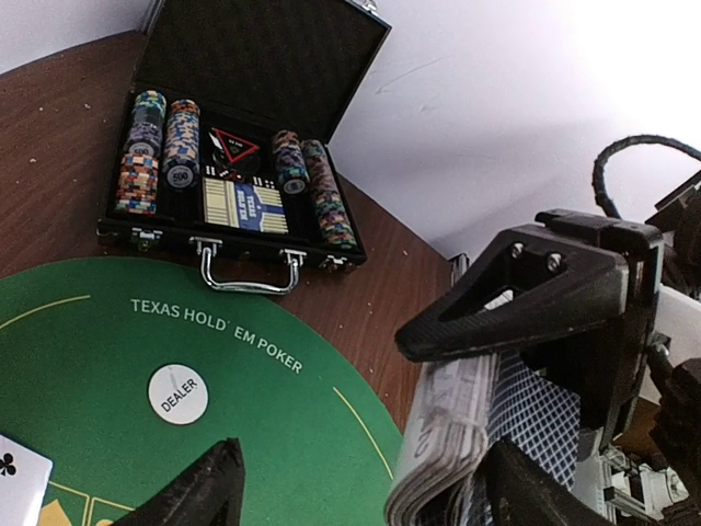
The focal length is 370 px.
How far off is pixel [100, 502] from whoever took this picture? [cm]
approx. 16.8 cm
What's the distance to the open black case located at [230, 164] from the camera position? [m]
approx. 0.388 m
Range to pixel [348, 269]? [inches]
approx. 17.3 in
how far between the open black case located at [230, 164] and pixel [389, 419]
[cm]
approx. 32.8 cm
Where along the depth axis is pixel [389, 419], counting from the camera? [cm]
approx. 36.6 cm
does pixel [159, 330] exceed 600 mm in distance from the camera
no
